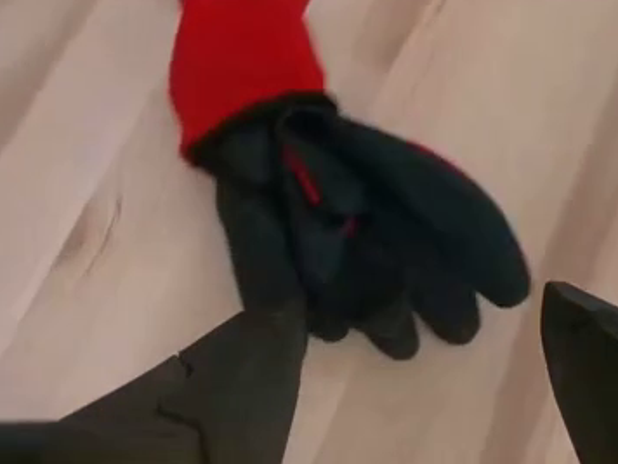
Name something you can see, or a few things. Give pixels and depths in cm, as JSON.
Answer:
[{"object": "black-and-red glove", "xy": [328, 207], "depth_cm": 21.7}]

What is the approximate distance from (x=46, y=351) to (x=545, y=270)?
22.8 cm

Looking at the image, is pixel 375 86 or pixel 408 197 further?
pixel 375 86

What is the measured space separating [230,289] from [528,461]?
161 mm

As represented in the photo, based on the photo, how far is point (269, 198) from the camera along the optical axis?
21.6 centimetres

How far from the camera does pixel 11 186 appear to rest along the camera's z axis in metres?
0.254

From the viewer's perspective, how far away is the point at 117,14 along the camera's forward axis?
0.864 feet

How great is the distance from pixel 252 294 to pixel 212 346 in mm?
147

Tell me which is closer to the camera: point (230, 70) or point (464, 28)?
point (230, 70)

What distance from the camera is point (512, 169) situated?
10.62 inches

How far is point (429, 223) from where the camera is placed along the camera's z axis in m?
0.223

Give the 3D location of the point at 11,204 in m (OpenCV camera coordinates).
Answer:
(-0.125, -0.012, 0.253)

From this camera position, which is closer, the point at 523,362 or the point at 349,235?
the point at 349,235

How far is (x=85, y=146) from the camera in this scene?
0.257 m

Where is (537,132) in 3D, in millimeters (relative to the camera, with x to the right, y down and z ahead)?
(116, -50, 272)

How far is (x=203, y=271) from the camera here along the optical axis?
256 mm

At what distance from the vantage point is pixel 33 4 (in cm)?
26.1

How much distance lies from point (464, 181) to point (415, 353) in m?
0.085
